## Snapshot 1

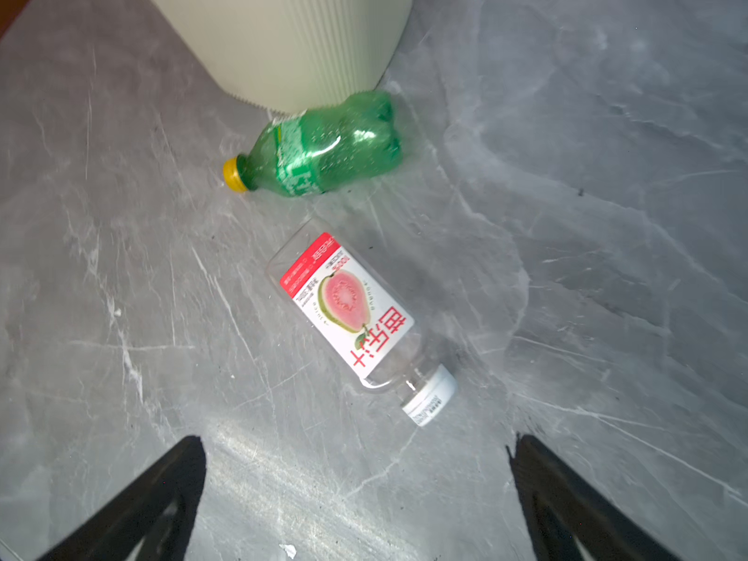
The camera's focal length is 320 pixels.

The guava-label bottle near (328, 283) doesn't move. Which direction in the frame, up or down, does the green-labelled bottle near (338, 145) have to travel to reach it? down
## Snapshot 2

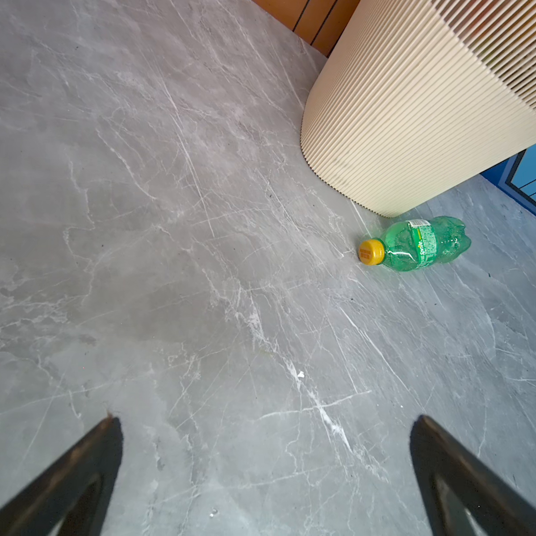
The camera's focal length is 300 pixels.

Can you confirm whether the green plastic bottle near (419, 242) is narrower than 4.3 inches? yes
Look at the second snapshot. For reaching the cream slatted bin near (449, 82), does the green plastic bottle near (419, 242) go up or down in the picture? up
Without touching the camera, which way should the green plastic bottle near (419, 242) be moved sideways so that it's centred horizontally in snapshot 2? left
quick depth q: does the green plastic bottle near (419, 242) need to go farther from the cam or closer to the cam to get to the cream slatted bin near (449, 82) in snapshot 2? closer
